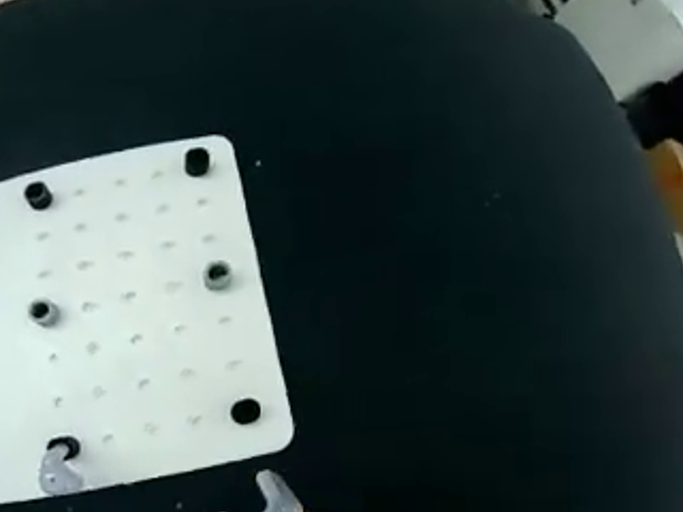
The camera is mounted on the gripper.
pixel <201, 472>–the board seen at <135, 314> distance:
76 millimeters
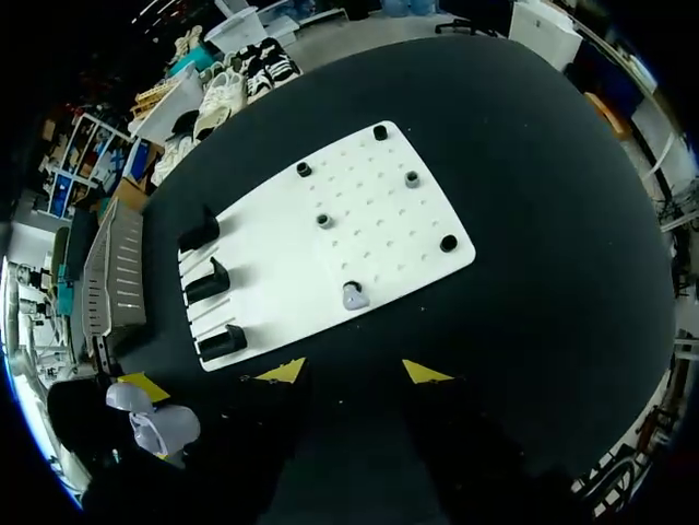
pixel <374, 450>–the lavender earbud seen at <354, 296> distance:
150 millimeters
